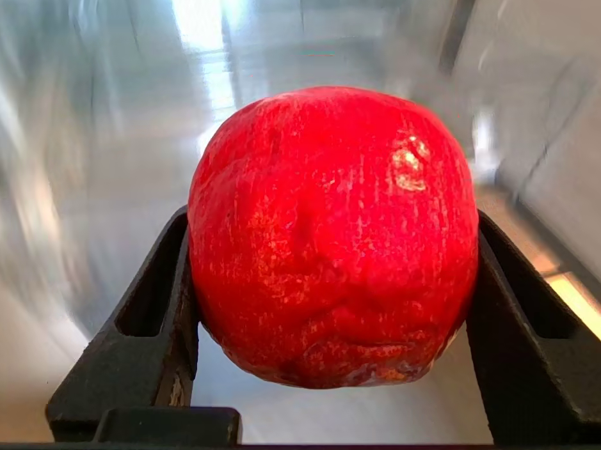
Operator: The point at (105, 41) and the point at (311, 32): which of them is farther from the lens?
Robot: The point at (311, 32).
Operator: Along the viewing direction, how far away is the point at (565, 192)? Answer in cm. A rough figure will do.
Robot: 37 cm.
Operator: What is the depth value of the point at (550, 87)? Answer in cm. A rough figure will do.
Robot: 36 cm.
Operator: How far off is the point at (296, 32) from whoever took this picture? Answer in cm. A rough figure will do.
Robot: 53 cm.
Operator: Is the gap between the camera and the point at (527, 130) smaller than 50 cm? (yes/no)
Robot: Yes.
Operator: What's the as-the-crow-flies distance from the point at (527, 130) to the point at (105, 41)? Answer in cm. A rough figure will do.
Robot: 45 cm.
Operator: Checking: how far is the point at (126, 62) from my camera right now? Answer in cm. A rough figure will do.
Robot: 47 cm.
